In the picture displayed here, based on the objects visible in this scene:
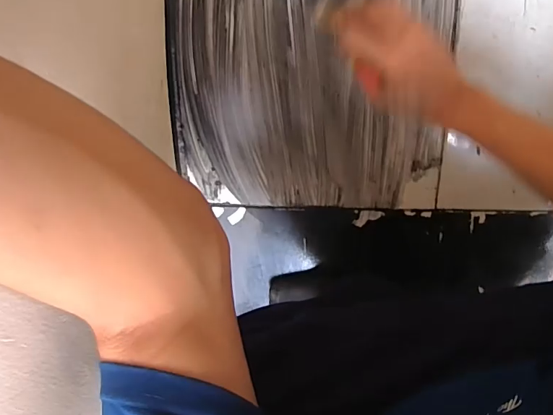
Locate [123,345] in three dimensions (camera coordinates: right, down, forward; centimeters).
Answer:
(-6.7, 5.9, 17.5)

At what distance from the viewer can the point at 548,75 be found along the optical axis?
1.522 ft

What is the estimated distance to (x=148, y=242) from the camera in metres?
0.160

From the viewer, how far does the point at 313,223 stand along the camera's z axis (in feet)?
1.885

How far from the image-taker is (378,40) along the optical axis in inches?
13.39

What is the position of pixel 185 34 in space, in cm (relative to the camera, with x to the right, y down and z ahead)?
(-11.2, -20.0, 48.9)

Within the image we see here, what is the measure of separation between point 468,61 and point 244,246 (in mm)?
373

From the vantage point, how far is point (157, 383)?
0.178 meters

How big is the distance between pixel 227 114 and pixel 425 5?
269 mm

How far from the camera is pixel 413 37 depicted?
332 millimetres

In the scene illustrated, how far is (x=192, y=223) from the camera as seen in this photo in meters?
0.183

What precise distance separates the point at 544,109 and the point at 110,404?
1.836 feet

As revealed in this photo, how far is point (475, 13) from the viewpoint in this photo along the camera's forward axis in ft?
1.463

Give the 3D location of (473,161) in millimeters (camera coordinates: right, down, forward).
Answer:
(254, -57, 532)

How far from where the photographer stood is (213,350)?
19.5 cm
